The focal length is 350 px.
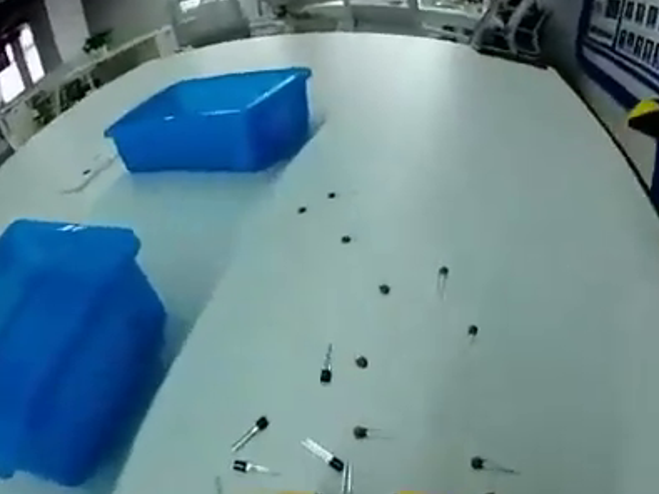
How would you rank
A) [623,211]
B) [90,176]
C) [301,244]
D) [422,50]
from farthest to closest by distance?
[422,50] → [90,176] → [623,211] → [301,244]

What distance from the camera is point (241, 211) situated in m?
0.230

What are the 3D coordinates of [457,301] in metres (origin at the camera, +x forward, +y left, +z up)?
(0.165, -0.064, -0.025)

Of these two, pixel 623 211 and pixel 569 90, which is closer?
pixel 623 211

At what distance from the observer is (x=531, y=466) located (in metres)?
0.103

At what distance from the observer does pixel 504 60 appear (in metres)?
0.602

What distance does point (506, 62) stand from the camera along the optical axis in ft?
1.939

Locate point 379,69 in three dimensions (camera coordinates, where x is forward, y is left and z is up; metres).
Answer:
(0.473, -0.068, 0.270)

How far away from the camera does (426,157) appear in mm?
268

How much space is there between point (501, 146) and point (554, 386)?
0.765 feet

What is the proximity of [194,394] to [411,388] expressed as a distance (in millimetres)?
96

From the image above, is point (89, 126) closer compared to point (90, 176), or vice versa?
point (90, 176)

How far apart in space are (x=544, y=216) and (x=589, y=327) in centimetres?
9.3

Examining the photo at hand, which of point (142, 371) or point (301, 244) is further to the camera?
point (301, 244)

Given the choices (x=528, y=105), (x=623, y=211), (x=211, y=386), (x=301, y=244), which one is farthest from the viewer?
(x=528, y=105)

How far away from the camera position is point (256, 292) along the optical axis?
0.177m

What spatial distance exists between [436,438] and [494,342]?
5.5cm

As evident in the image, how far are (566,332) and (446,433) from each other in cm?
8.8

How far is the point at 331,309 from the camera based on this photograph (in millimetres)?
166

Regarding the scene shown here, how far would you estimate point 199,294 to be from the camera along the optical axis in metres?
0.180

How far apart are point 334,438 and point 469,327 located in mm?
81

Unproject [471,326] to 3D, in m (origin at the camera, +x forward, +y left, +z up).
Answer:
(0.154, -0.068, -0.035)

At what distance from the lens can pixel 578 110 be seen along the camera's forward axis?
41.1 cm
